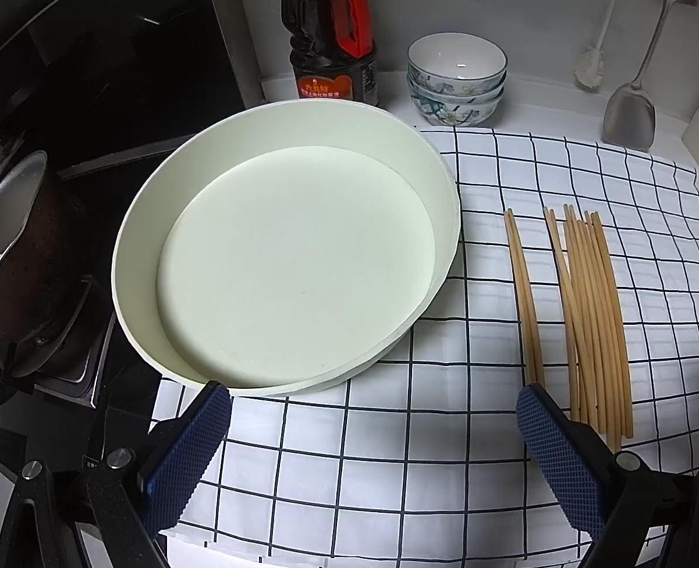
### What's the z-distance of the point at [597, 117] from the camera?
16 inches.

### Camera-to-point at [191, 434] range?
3 inches.

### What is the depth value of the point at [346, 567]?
8 inches.

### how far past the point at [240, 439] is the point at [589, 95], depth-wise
5 inches.

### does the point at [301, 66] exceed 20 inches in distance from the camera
No.

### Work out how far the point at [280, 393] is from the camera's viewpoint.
8 inches.

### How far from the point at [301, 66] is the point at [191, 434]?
15 inches.

